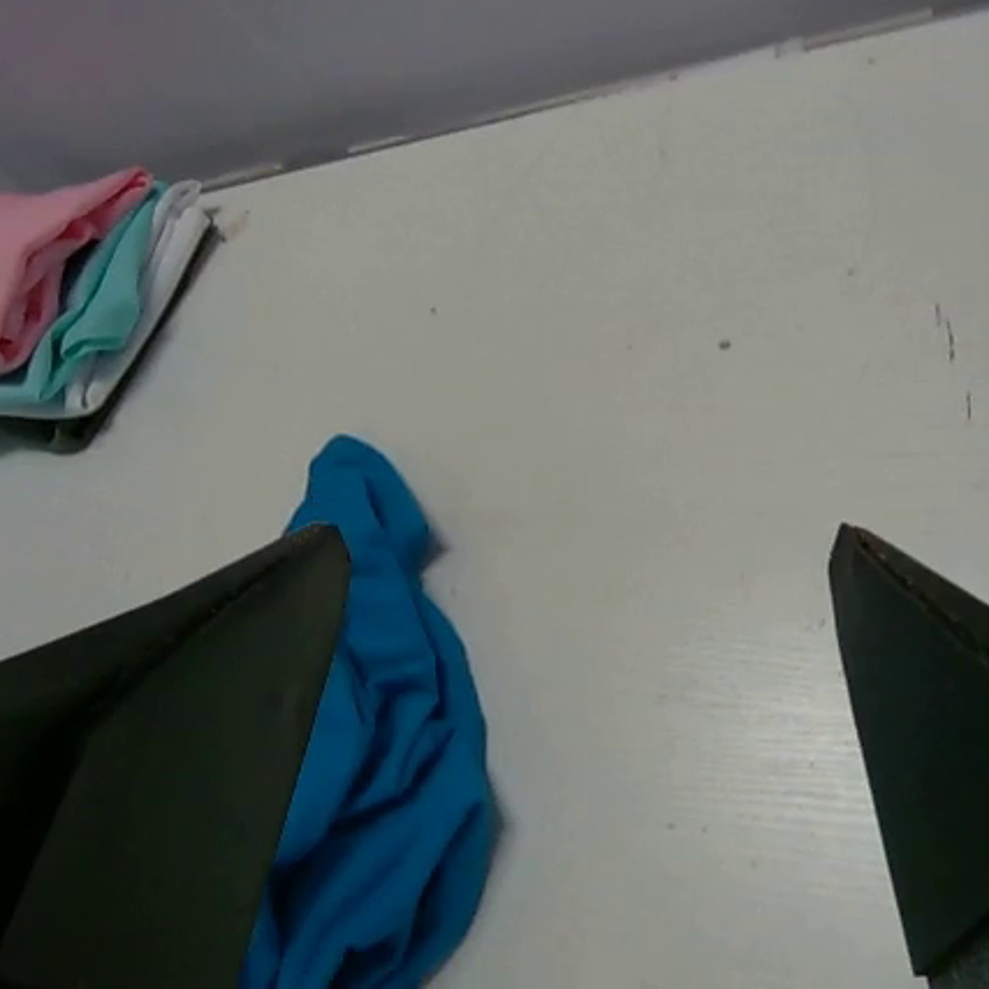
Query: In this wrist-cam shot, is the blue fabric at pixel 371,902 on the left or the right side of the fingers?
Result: left
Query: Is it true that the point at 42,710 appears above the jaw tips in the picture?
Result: no
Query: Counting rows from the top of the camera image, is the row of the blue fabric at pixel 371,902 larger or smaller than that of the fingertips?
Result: larger
